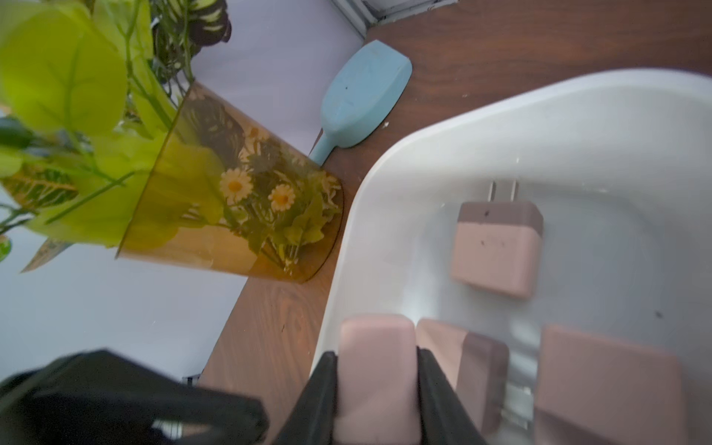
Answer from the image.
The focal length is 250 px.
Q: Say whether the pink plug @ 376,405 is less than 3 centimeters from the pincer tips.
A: Yes
